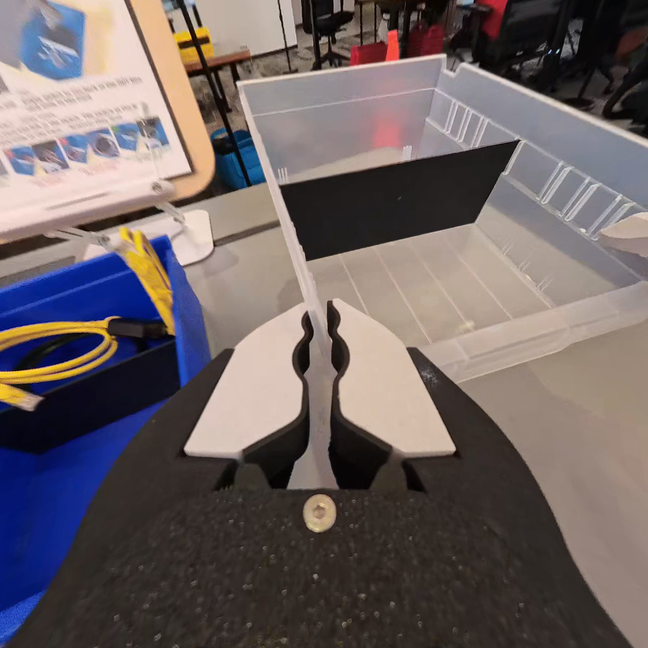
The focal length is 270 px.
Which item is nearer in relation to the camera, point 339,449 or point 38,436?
point 339,449

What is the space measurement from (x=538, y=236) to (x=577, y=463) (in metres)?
0.19

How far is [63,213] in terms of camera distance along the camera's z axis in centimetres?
31.3

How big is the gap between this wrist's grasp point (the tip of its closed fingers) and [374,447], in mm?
88

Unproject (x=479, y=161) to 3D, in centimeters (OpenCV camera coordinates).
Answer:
(12.6, -13.2, 22.0)

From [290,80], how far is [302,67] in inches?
212.22

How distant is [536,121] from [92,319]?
19.37 inches

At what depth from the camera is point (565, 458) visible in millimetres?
224

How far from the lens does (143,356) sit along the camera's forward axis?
0.791 feet

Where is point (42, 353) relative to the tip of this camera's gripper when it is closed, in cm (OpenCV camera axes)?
(-32.0, 4.4, 16.7)

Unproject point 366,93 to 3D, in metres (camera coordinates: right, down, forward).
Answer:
(0.042, -0.232, 0.274)

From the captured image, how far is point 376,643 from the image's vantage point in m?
0.04

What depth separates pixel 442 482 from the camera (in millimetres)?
57

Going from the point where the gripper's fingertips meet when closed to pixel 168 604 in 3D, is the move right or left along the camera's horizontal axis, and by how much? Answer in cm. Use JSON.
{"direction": "left", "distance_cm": 2.1}

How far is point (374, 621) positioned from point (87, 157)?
18.12 inches

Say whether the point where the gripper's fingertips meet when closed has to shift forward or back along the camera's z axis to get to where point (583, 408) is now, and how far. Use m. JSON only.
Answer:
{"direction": "forward", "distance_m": 0.101}

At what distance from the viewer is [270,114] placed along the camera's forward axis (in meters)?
0.27

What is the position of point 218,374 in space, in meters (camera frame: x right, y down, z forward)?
(-0.033, 0.016, 0.084)

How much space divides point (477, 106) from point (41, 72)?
446 mm

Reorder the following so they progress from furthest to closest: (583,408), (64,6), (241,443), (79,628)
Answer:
(64,6) > (583,408) > (241,443) > (79,628)

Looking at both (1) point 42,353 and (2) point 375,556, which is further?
(1) point 42,353

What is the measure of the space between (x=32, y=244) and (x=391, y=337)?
9.490 ft

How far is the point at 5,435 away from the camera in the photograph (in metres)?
0.24

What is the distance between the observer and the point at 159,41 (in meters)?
0.30

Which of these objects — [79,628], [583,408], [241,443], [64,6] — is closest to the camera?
[79,628]

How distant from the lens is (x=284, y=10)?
168.13 inches
